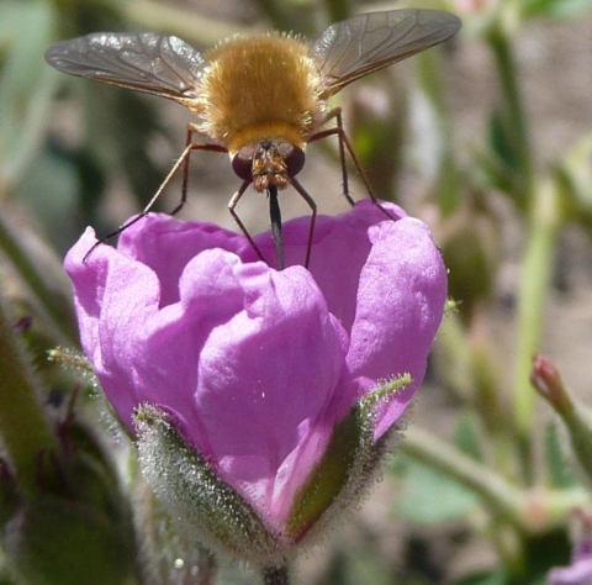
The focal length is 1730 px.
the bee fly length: 0.02 m
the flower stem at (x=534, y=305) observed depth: 0.12 m
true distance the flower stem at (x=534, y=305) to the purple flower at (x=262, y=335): 0.06 m
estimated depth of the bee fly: 0.08 m
